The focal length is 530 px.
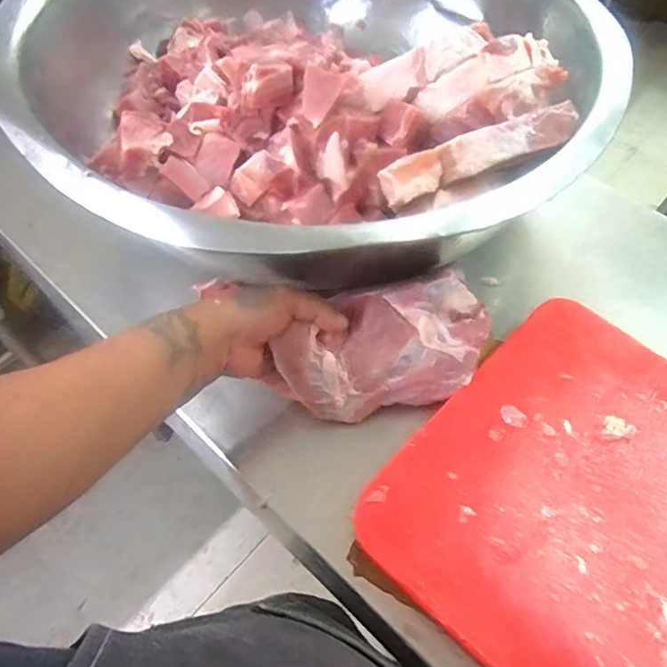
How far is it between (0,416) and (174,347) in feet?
0.386

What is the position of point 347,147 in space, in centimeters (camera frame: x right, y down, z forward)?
(1.6, -19.1, 55.6)

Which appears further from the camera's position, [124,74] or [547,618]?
[124,74]

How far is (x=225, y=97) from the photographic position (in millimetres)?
578

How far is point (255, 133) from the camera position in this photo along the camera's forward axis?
1.874ft

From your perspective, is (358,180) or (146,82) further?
(146,82)

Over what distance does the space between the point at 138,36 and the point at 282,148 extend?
14.73 inches

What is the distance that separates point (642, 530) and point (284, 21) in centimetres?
84.4

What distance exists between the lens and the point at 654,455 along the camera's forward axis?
0.455m

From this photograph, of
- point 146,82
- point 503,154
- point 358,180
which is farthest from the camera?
point 146,82

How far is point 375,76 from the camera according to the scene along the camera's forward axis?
56.2cm

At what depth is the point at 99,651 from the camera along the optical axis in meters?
0.222

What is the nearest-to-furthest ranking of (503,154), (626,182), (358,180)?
(503,154), (358,180), (626,182)

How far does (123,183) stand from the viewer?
1.811 ft

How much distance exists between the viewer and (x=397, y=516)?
17.33 inches

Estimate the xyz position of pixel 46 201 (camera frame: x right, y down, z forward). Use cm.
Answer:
(-36.3, -16.8, 72.5)

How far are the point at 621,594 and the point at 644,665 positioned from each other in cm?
4.9

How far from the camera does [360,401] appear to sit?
0.501 m

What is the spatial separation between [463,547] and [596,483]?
0.439 ft

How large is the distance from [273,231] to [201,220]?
0.066m

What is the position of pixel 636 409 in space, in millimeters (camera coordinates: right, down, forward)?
(288, 72, 481)

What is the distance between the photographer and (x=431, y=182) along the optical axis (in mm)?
498

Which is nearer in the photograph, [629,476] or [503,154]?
[629,476]
